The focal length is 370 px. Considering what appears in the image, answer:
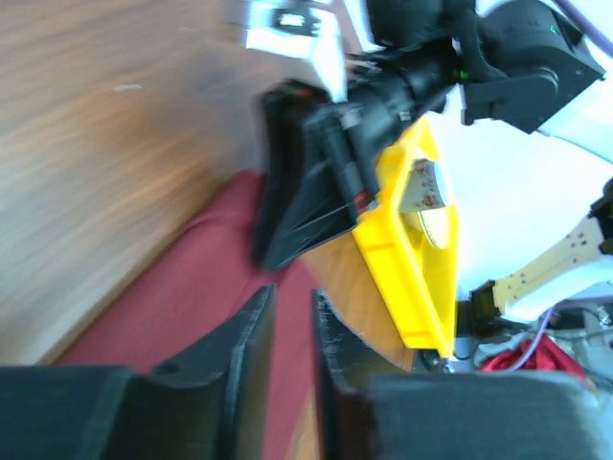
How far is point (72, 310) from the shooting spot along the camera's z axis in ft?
0.585

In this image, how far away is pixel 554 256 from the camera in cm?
47.2

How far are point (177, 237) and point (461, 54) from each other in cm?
22.3

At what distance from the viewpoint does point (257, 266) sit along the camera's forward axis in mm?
288

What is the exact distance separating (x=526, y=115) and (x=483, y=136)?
499 millimetres

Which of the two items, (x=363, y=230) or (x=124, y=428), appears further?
(x=363, y=230)

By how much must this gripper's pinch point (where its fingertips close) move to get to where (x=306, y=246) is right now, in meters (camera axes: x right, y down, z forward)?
(0.004, -0.014, 0.131)

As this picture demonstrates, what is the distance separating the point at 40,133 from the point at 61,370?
0.196 metres

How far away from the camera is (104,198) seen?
20.3 cm

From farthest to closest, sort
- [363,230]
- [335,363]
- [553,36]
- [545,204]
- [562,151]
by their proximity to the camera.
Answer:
[545,204] > [562,151] > [363,230] > [553,36] > [335,363]

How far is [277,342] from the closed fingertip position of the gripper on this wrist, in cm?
5.2

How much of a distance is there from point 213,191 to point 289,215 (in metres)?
0.065

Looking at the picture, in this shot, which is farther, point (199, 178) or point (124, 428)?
point (199, 178)

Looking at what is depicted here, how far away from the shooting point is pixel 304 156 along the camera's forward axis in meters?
0.230

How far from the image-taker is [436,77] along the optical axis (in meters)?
0.265

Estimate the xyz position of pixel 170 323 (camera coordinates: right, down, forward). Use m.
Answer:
(-0.085, 0.054, 0.222)

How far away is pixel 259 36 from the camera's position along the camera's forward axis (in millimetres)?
187

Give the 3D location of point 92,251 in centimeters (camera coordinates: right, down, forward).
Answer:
(-11.4, 1.0, 19.2)

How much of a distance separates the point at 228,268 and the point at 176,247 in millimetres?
44

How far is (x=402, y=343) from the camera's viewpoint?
1.759 ft

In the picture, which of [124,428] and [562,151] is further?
[562,151]

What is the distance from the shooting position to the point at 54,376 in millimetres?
33

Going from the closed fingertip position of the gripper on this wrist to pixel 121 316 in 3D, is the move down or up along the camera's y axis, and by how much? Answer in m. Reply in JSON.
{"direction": "down", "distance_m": 0.020}

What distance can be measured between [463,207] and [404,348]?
16.33 inches

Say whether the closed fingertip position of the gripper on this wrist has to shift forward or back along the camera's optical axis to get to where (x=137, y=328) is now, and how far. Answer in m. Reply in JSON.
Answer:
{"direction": "forward", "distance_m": 0.056}

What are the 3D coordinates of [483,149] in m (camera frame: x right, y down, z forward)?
(0.337, -0.166, 0.734)

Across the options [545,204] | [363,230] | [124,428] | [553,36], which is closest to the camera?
[124,428]
